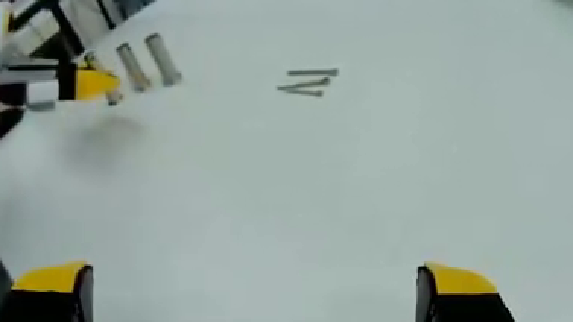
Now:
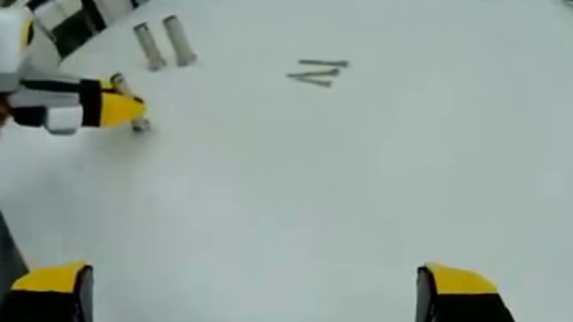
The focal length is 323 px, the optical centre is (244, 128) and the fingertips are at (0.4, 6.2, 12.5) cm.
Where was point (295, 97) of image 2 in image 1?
[285, 109]
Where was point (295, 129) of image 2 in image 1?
[290, 142]
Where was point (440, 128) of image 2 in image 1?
[433, 129]
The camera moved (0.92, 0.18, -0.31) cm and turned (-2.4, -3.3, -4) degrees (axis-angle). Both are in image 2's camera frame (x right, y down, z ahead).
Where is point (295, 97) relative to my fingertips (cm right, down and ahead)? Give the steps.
In image 1: (285, 109)
Lens distortion: small
Without the rotation = (285, 109) rotated by (2.4, 3.3, 4) degrees = (306, 99)
Parallax in x = 306 - 295 = 11 px
Pixels from centre = 306 - 244 = 62 px
Depth = (focal length * move right - pixels from centre * move ahead) / parallax = (323 * 0.92 - 62 * (-0.31)) / 11 = (297.16 - (-19.22)) / 11 = 316.38 / 11 = 28.8 cm
Right of the camera = (x - centre x) * depth / focal length = (295 - 244) * 28.8 / 323 = 4.5 cm
Down from the camera = (y - centre y) * depth / focal length = (97 - 128) * 28.8 / 323 = -2.8 cm
Offset = (right, down, depth) - fingertips = (4.5, -2.8, 28.8) - (0.4, 6.2, 12.5) = (4.1, -9.0, 16.3) cm
Between the fingers? no
